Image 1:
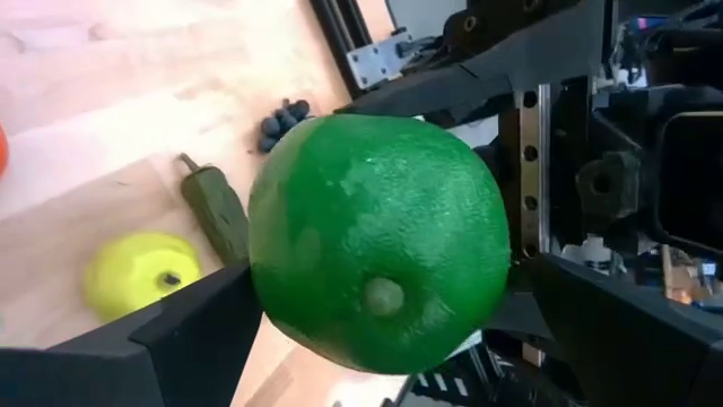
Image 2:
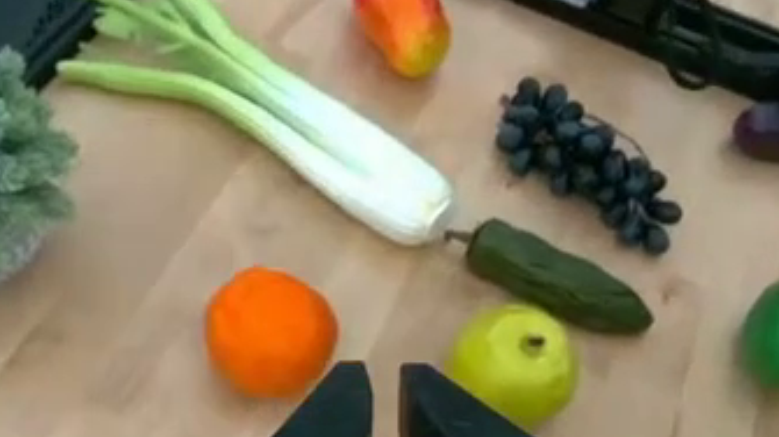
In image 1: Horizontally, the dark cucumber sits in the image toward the left.
